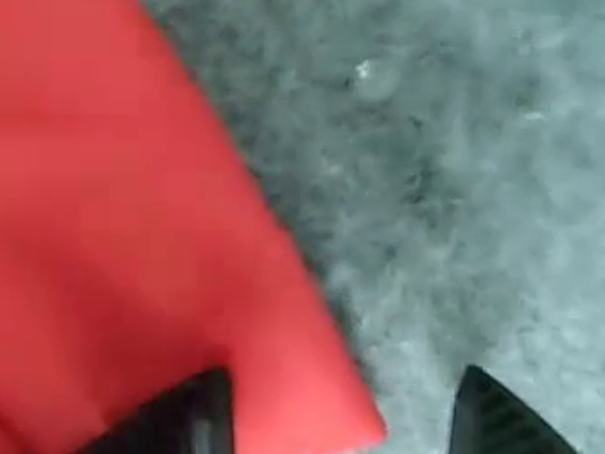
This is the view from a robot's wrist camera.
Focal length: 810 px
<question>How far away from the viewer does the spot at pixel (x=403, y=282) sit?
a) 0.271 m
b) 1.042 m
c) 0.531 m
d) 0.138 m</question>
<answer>d)</answer>
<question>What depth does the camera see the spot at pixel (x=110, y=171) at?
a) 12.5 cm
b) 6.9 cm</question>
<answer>a)</answer>
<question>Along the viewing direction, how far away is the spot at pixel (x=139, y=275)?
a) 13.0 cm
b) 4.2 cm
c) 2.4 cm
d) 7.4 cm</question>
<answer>a)</answer>
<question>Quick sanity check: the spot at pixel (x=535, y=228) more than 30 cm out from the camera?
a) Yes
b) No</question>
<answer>b)</answer>
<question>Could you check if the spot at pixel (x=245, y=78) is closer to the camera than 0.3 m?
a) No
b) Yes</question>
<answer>b)</answer>
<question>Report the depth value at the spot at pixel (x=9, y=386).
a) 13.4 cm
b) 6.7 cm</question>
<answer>a)</answer>
